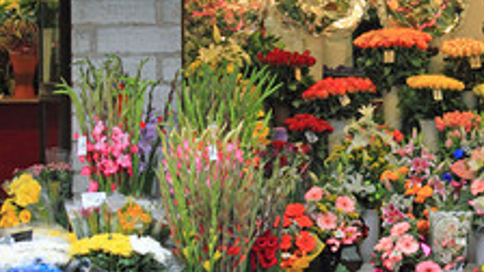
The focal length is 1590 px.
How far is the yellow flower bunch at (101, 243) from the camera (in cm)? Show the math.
Endpoints: (69, 246), (132, 246)
Physical size ~ 38.0 cm
Size in the image = 132 - 69 = 63 px
Distance from the camera = focal length * physical size / size in the image = 1590 * 38.0 / 63 = 959.0 cm
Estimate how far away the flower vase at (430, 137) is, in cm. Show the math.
Endpoints: (428, 118), (432, 153)
Physical size ~ 26.6 cm
Size in the image = sqrt((432 - 428)**2 + (153 - 118)**2) = 35 px
Distance from the camera = focal length * physical size / size in the image = 1590 * 26.6 / 35 = 1208.4 cm
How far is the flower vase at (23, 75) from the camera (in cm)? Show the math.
Endpoints: (23, 50), (27, 99)
Physical size ~ 39.0 cm
Size in the image = sqrt((27 - 23)**2 + (99 - 50)**2) = 49 px
Distance from the camera = focal length * physical size / size in the image = 1590 * 39.0 / 49 = 1265.5 cm
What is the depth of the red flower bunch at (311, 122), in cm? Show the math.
Endpoints: (284, 124), (332, 127)
Physical size ~ 36.5 cm
Size in the image = sqrt((332 - 284)**2 + (127 - 124)**2) = 48 px
Distance from the camera = focal length * physical size / size in the image = 1590 * 36.5 / 48 = 1209.1 cm
